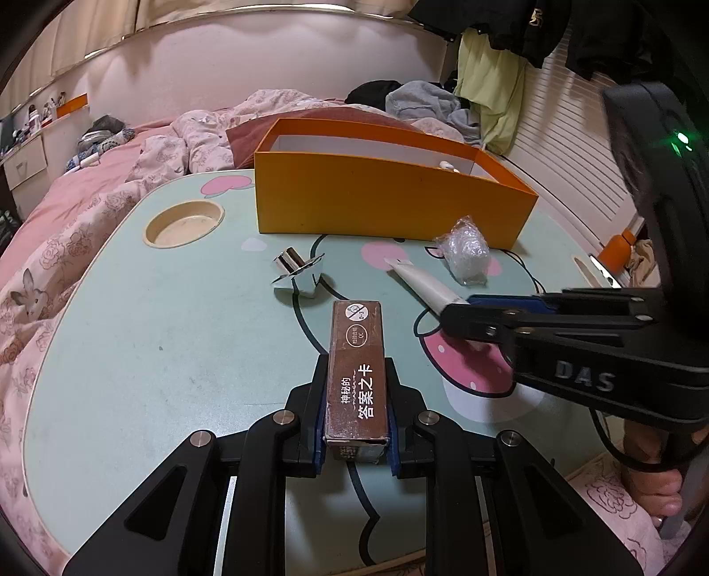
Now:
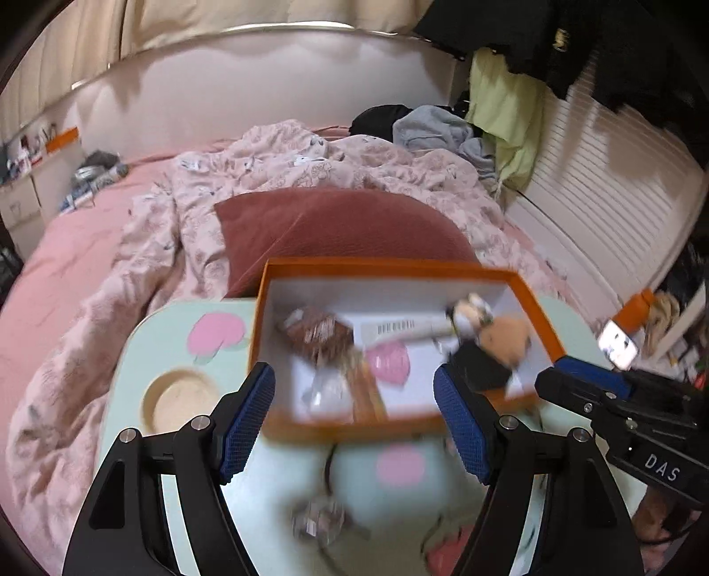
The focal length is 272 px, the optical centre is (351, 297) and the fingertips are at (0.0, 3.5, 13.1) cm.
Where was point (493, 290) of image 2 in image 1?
[462, 162]
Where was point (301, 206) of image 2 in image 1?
[304, 112]
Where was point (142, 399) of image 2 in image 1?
[149, 224]
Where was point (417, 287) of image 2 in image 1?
[397, 149]
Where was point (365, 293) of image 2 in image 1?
[354, 151]
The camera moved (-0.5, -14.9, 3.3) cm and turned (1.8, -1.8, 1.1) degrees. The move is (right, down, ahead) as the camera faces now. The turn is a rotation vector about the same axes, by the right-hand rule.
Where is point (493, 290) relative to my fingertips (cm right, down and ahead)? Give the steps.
Same point in image 1: (462, 162)
Lens distortion: too large to triangulate
Depth by eye ~ 25.5 cm
Right of the camera ~ 14.7 cm
Down from the camera ~ -0.7 cm
Offset = (right, down, depth) - fingertips = (14.7, -0.7, 25.5) - (0.0, 3.5, 13.1) = (14.7, -4.2, 12.4) cm
Between the fingers? no
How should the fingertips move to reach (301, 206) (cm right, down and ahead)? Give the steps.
Same point in image 1: (304, 112)
Lens distortion: too large to triangulate
Depth by eye ~ 30.5 cm
Right of the camera ~ -6.0 cm
Down from the camera ~ -10.7 cm
Offset = (right, down, depth) - fingertips = (-6.0, -10.7, 30.5) - (0.0, 3.5, 13.1) = (-6.0, -14.2, 17.4) cm
Between the fingers? no
